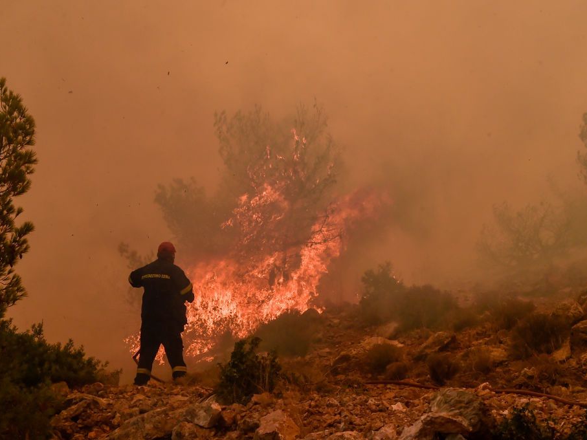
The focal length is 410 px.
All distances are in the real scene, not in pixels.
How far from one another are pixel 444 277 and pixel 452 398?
4337cm

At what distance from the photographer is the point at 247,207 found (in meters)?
35.5

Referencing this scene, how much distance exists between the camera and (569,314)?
318 inches

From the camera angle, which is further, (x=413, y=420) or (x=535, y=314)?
(x=535, y=314)

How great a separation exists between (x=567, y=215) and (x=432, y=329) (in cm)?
3655

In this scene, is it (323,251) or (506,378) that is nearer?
(506,378)

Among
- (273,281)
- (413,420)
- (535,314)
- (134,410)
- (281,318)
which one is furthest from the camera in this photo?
(273,281)

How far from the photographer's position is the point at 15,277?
225 inches

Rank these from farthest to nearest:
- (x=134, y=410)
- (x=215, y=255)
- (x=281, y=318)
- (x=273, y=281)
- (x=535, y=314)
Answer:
1. (x=215, y=255)
2. (x=273, y=281)
3. (x=281, y=318)
4. (x=535, y=314)
5. (x=134, y=410)

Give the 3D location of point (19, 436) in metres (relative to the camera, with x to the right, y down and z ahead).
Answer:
(-3.00, 2.37, 4.63)

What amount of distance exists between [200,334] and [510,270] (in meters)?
26.3

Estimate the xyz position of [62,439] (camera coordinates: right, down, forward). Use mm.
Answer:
(-2878, 2733, 5258)

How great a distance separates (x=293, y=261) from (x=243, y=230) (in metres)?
6.73

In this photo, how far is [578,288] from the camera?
14.7 metres

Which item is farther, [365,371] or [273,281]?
[273,281]

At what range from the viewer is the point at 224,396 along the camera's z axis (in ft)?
18.6

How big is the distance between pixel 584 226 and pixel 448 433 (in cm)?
4587

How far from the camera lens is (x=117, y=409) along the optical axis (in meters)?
5.90

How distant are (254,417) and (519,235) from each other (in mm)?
37794

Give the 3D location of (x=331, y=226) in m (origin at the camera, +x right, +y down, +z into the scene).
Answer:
(3.20, 0.59, 35.14)

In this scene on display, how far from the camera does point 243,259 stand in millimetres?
33640

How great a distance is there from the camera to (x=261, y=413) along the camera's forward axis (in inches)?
192

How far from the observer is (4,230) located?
571 cm
